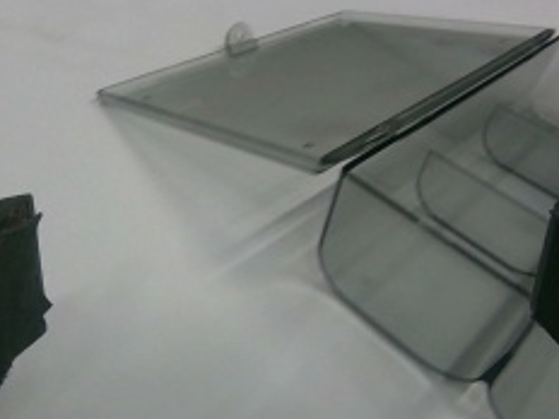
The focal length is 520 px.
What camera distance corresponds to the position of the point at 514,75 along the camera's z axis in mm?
228

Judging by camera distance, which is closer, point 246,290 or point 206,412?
point 206,412

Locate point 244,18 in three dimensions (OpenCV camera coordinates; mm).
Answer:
(-22, -118, 318)

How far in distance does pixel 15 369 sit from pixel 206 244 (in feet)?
0.23

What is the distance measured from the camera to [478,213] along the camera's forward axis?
0.707ft

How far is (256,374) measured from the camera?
0.484ft

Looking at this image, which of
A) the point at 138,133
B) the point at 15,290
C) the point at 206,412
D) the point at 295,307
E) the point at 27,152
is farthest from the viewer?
the point at 138,133

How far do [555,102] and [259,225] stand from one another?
17.9 cm

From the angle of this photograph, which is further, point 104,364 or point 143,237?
point 143,237

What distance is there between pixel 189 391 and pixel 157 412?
10 millimetres

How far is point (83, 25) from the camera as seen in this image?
10.90 inches

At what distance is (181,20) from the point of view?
0.30 metres

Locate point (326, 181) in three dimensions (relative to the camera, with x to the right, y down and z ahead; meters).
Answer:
(0.019, -0.011, 0.215)

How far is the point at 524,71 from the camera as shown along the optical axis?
23.4 centimetres

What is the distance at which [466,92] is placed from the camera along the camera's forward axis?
0.644 ft

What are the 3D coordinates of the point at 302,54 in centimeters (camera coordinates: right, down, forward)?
(1.2, -8.7, 29.4)

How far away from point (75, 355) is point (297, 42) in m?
0.22

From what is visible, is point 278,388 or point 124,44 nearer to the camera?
point 278,388

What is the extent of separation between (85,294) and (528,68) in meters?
0.21

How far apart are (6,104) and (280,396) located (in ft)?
0.55

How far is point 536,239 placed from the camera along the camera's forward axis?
0.689ft

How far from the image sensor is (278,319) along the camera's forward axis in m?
0.16

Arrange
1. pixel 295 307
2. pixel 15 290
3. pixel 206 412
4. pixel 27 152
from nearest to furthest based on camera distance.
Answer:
pixel 15 290 < pixel 206 412 < pixel 295 307 < pixel 27 152
